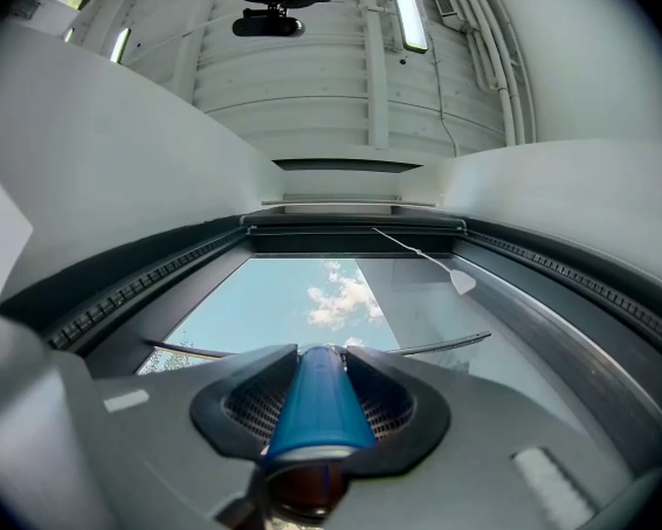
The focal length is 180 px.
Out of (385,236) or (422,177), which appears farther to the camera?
(422,177)

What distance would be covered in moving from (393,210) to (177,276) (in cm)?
120.8

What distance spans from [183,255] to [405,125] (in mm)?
1780

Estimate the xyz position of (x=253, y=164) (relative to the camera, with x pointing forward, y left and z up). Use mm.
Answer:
(548, 278, 362)

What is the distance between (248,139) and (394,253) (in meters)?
1.512

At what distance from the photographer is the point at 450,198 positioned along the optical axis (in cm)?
61.4

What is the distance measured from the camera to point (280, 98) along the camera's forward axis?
1088mm

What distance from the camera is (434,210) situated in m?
0.706

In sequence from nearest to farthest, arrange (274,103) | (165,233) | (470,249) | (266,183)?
(165,233) < (470,249) < (266,183) < (274,103)

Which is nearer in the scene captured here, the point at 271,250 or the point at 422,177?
the point at 271,250

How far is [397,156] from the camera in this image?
3.718ft

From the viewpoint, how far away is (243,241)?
425mm

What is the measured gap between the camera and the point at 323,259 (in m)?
0.523

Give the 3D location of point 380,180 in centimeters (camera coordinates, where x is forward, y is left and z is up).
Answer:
(110.6, -34.0, 56.8)

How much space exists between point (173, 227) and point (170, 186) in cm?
6.9

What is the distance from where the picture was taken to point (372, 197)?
1.117 m

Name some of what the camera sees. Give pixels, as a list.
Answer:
- blue handle (311, 405)
- blade (441, 345)
- glass (296, 293)

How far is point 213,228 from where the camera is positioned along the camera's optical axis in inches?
13.37
